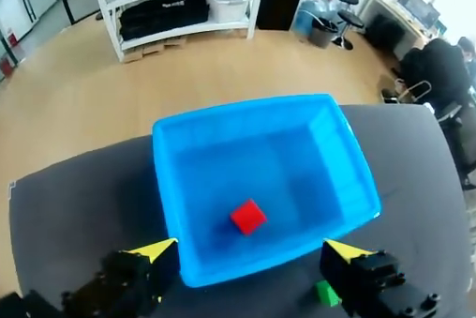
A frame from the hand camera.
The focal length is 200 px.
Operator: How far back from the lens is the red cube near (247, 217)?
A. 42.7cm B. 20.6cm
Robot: B. 20.6cm
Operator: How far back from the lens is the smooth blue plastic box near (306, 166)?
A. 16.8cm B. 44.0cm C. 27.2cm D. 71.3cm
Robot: C. 27.2cm
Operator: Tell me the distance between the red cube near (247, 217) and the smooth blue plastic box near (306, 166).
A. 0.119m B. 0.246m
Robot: A. 0.119m
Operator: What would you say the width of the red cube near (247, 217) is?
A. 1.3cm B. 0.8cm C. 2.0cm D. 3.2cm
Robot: D. 3.2cm
